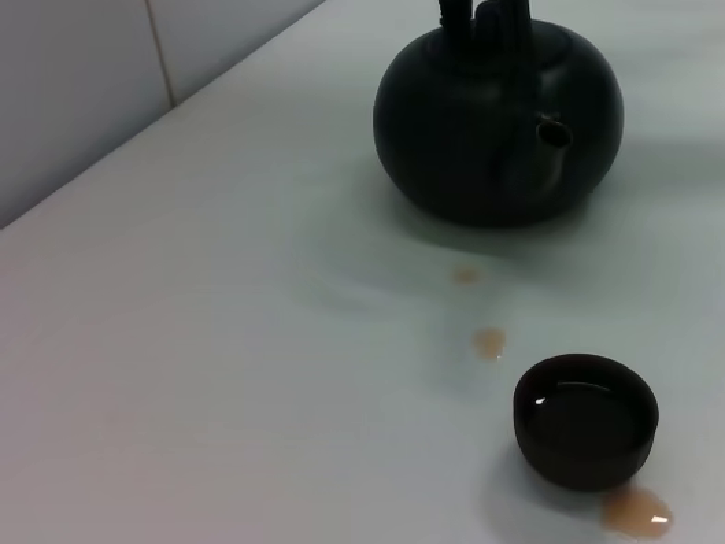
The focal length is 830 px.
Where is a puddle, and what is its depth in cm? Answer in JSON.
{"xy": [636, 514], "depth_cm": 29.9}
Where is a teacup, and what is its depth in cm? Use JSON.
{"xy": [587, 418], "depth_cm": 32.0}
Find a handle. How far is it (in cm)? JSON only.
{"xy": [520, 23], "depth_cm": 39.1}
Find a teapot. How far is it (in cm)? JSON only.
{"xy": [494, 140], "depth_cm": 40.4}
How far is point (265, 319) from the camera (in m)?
0.399
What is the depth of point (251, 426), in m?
0.344
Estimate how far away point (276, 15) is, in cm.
70.3
